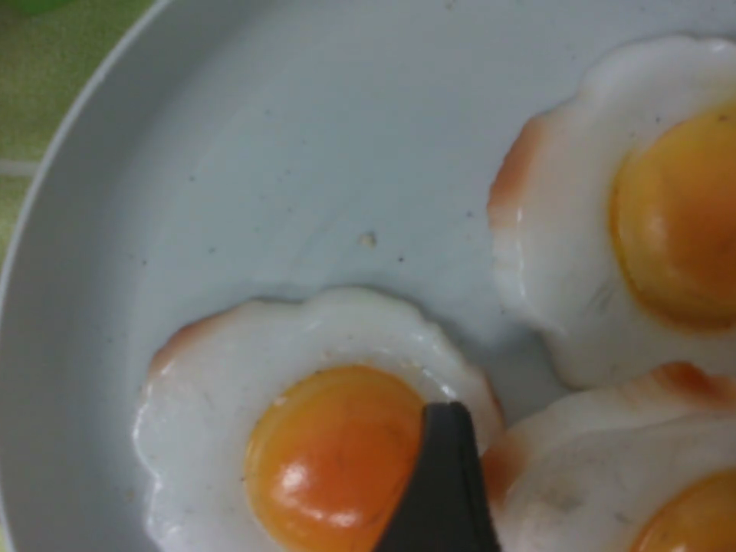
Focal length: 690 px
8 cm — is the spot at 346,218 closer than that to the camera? no
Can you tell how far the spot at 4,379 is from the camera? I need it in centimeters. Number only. 11.3
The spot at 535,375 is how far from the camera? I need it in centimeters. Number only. 13.1
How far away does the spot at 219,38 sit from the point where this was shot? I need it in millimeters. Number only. 116
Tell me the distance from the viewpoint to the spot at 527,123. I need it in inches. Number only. 5.0
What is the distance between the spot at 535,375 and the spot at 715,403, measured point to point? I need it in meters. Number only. 0.030
